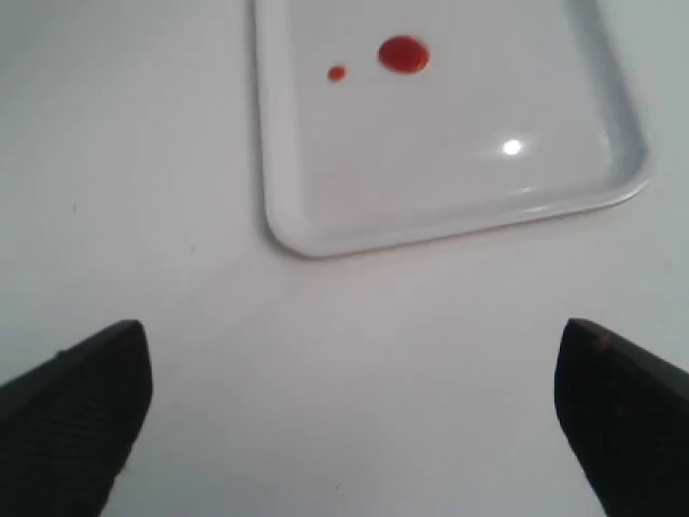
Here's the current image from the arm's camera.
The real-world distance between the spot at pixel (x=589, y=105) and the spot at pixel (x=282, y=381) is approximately 21 centimetres.
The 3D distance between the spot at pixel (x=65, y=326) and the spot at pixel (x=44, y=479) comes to 22 centimetres.
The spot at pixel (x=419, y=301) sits 26 centimetres from the camera.
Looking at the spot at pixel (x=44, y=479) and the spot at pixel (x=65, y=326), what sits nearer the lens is the spot at pixel (x=44, y=479).
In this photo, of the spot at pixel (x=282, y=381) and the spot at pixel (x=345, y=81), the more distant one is the spot at pixel (x=345, y=81).
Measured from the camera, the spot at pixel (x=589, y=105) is 28 centimetres away.
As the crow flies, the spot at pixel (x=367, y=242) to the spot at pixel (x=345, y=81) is 10 centimetres.
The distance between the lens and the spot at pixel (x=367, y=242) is 27 centimetres.
